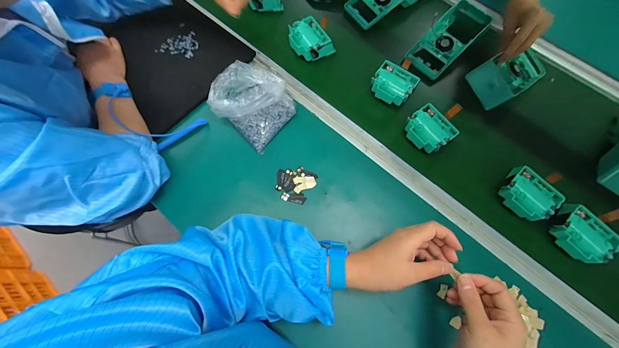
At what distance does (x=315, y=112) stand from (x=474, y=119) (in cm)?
31.2

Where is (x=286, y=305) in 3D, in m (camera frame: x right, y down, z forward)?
(-0.029, 0.161, 0.330)

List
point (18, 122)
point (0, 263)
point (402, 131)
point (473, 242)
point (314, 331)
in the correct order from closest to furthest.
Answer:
point (18, 122), point (314, 331), point (473, 242), point (402, 131), point (0, 263)

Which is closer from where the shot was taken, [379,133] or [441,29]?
[379,133]

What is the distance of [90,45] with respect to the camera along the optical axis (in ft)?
1.52

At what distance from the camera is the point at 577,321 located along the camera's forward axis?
42.0 centimetres

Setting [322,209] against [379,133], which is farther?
[379,133]

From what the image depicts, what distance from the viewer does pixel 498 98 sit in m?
0.47

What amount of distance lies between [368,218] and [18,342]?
0.39 metres

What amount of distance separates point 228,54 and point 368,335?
547 millimetres

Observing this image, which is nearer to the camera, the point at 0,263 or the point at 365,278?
the point at 365,278

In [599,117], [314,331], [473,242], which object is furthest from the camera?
[599,117]

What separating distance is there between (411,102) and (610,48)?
3.500 feet

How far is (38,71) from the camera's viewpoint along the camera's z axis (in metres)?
0.32

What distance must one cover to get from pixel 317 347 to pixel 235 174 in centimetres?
29.3

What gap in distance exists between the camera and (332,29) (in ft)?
1.91

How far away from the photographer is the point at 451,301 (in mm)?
354

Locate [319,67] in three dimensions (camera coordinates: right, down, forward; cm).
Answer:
(2.0, -22.2, 55.8)

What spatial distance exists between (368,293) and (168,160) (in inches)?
15.32

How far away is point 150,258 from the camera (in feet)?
1.04

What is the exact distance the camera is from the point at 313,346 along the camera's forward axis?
1.269 ft

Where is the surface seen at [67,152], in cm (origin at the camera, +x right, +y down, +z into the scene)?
(-26.7, -2.4, 29.7)

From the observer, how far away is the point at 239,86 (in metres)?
0.47
